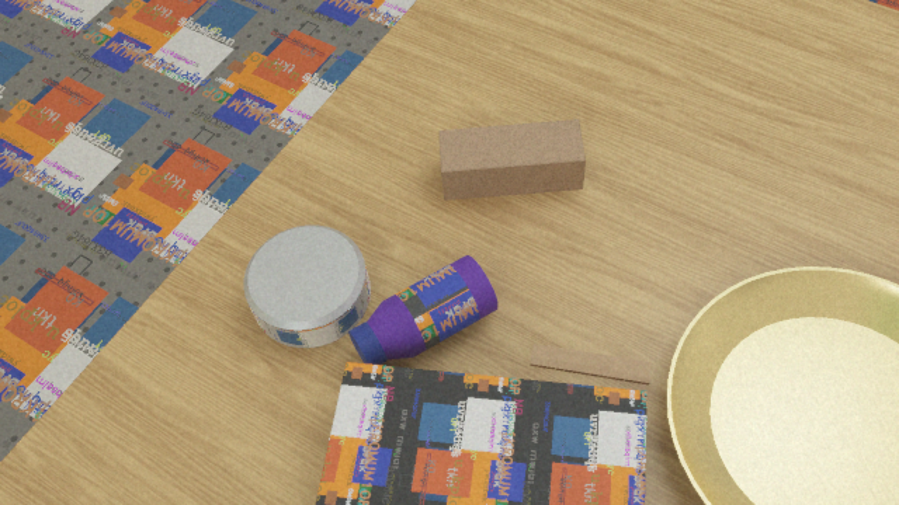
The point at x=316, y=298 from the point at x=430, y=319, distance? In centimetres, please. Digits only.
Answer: 8.0
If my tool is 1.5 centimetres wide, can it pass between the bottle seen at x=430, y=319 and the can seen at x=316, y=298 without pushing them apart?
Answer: no
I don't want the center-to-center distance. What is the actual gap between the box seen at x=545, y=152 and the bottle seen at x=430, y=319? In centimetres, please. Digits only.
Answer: 6.9
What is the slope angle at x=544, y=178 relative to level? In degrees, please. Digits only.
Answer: 90
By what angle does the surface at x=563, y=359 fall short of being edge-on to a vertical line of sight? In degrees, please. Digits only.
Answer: 90
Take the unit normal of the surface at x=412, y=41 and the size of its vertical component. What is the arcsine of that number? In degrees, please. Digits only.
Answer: 90
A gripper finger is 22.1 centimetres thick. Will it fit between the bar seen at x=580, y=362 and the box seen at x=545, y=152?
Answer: no
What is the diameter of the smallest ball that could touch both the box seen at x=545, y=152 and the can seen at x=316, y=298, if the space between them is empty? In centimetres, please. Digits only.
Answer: 8.2
